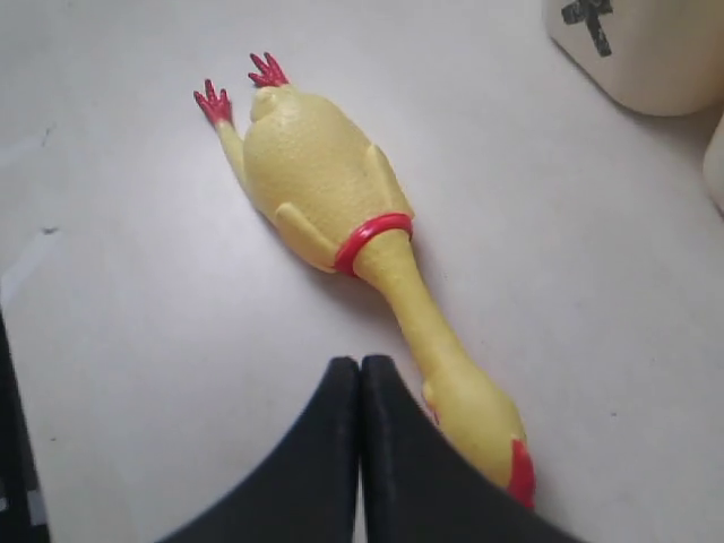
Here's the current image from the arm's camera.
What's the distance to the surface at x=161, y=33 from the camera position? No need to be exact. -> 51 cm
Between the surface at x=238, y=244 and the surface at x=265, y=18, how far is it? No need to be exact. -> 23 cm
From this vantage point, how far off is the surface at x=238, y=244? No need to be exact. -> 39 cm
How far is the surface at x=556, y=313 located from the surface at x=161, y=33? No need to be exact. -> 42 cm
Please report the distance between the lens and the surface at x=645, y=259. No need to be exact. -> 34 cm
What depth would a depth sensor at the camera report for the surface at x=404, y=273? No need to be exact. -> 31 cm
